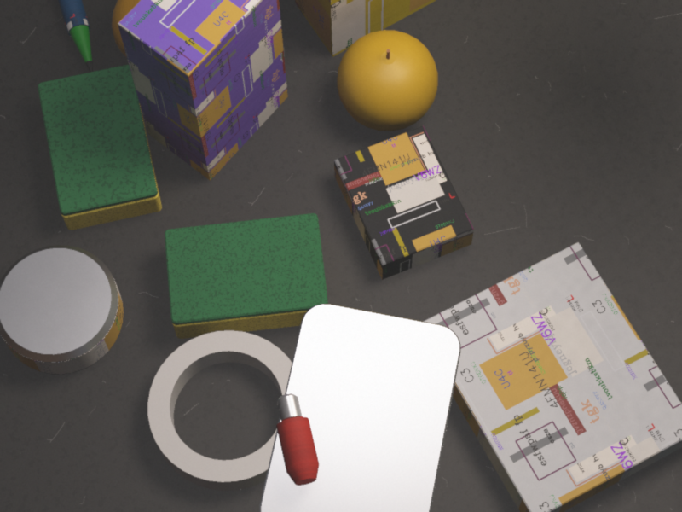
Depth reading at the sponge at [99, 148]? 115.1cm.
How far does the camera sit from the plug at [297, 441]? I'd say 79.9cm.
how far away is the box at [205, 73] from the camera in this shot 105.0cm, roughly.
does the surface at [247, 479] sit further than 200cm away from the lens No.
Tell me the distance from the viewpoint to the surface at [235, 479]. Maybe 106.9cm.
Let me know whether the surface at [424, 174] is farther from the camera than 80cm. Yes.
